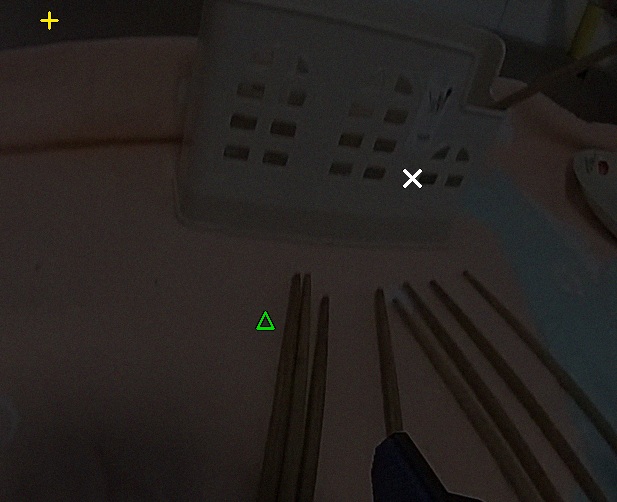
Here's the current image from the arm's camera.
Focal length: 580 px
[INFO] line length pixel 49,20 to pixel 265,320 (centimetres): 24.9
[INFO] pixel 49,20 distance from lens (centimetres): 34.1
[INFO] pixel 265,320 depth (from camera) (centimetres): 29.8
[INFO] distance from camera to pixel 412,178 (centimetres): 35.5
